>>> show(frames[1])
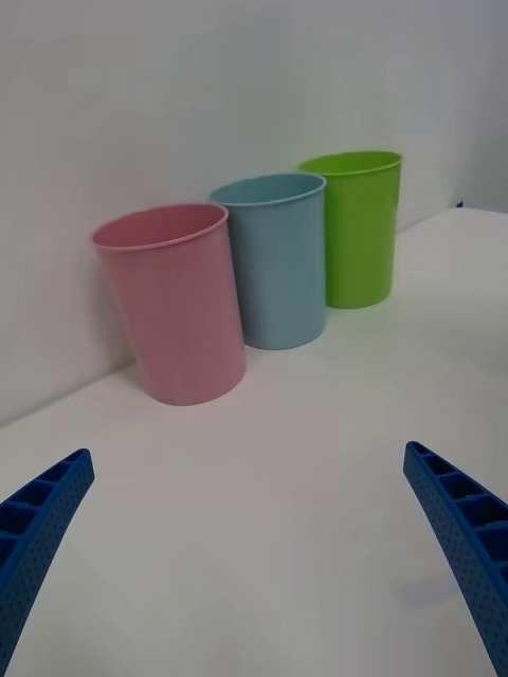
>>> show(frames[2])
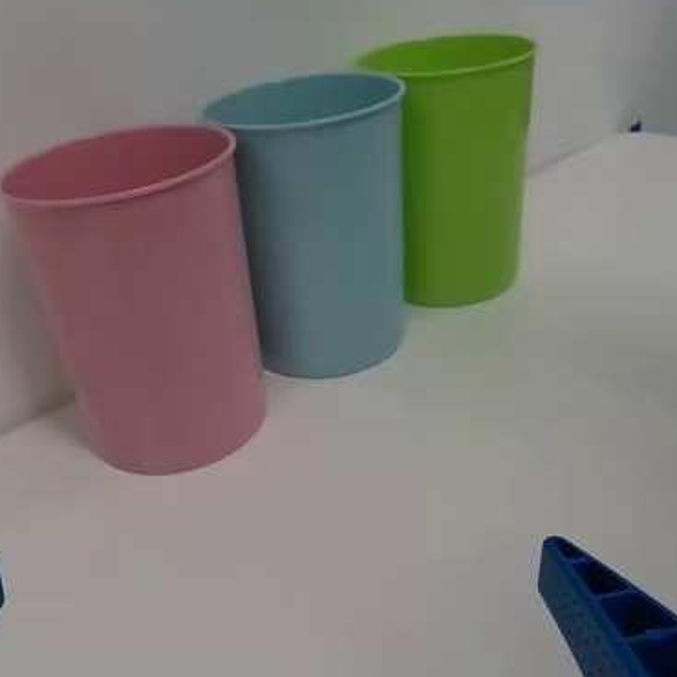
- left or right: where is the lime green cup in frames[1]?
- right
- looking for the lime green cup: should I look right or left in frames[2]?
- right
